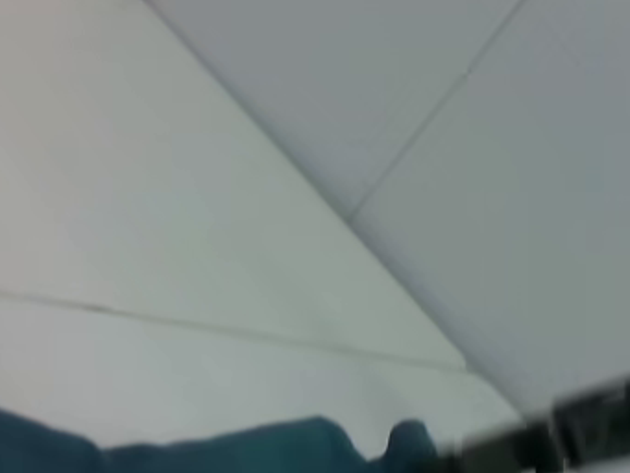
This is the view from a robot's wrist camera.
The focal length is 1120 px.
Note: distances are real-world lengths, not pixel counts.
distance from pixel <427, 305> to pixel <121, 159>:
0.349 m
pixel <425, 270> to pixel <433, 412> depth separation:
0.225 m
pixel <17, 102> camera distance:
0.736 m
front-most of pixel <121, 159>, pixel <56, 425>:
pixel <56, 425>
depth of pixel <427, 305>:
1.011 m
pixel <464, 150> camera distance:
1.007 m
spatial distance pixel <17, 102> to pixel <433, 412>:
0.351 m
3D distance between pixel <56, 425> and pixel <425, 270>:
0.599 m
